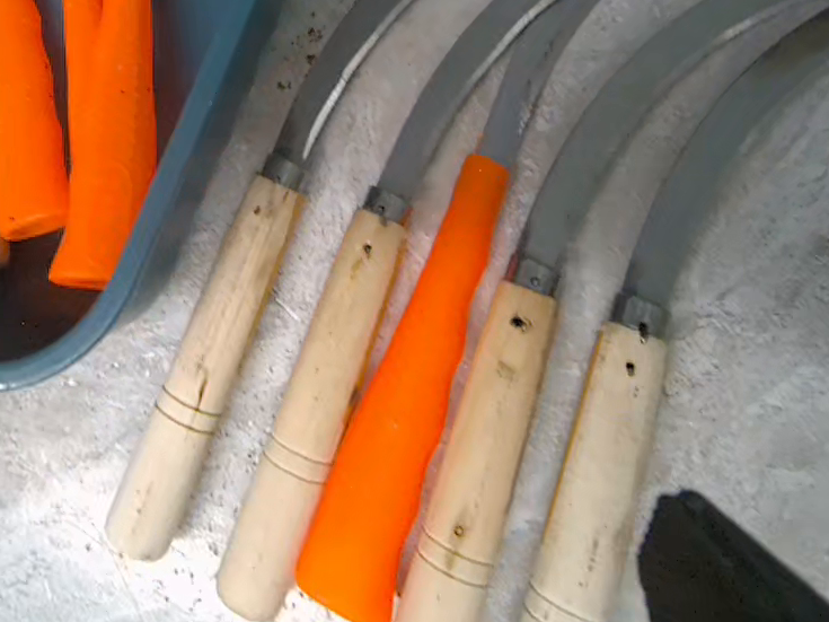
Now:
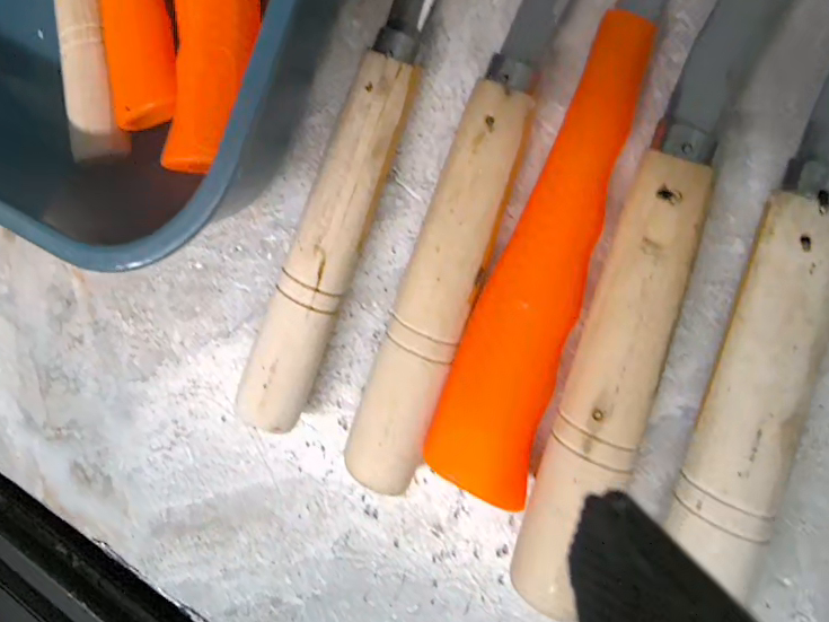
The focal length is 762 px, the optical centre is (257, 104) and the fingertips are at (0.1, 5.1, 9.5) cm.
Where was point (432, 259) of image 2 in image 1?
[311, 378]
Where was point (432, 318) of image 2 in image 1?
[309, 438]
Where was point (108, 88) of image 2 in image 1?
out of view
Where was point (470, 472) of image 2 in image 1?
[340, 592]
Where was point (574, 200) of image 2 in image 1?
[439, 325]
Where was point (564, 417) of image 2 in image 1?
[428, 534]
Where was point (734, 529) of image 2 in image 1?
out of view
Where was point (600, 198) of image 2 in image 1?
[462, 324]
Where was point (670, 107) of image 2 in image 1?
[520, 244]
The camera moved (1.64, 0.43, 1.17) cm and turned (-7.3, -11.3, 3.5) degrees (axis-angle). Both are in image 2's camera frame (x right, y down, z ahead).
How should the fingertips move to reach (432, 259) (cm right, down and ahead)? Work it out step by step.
In image 1: (311, 378)
Lens distortion: small
Corrected for the turn = (311, 378) rotated by (7.3, 11.3, -3.5) degrees = (475, 272)
Disparity in x = 475 - 432 = 43 px
Pixels from centre = 475 - 257 = 218 px
Depth = (focal length · move right - pixels from centre · move ahead) / disparity = (762 · 1.64 - 218 · 1.17) / 43 = (1249.68 - 255.06) / 43 = 994.62 / 43 = 23.1 cm
Right of the camera ≈ 5.3 cm
Down from the camera ≈ 4.4 cm
From the fingertips = (right, down, depth) - fingertips = (5.3, 4.4, 23.1) - (0.1, 5.1, 9.5) = (5.2, -0.7, 13.6) cm
Between the fingers? no
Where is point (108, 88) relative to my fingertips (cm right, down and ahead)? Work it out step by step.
In image 1: out of view, so can't triangulate
Depth by eye ≈ 30.8 cm
Right of the camera = (x - centre x) · depth / focal length = (108 - 257) · 30.8 / 762 = -6.0 cm
Down from the camera = (y - centre y) · depth / focal length = (88 - 104) · 30.8 / 762 = -0.6 cm
From the fingertips = (right, down, depth) - fingertips = (-6.0, -0.6, 30.8) - (0.1, 5.1, 9.5) = (-6.1, -5.7, 21.3) cm
Between the fingers? no
